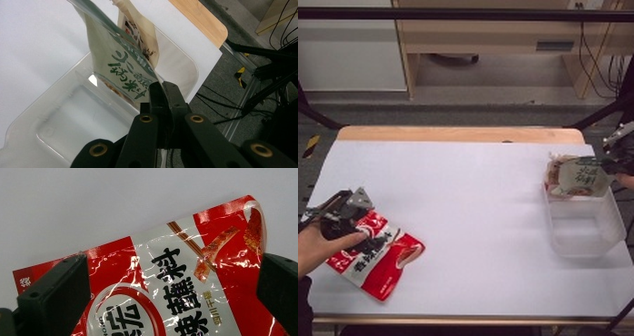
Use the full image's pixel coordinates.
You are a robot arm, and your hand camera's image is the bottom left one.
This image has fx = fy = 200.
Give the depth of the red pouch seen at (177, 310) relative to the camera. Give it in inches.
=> 6.3 in
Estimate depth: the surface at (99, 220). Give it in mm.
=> 196 mm
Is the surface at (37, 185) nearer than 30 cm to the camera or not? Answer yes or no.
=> Yes
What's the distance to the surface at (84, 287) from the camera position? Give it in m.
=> 0.094 m
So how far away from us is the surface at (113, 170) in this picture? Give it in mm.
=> 207 mm
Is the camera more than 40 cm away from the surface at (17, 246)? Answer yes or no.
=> No
